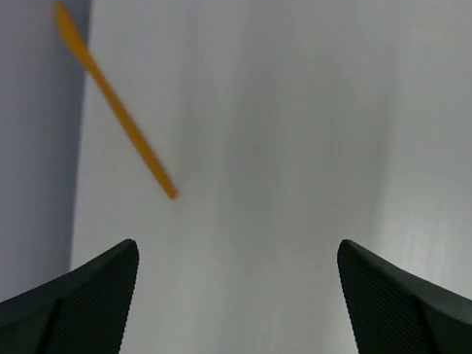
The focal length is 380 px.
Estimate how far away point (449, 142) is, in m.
0.229
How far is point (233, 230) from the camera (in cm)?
27.3
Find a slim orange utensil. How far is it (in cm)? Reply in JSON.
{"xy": [114, 101], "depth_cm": 29.4}
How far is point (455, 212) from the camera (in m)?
0.231
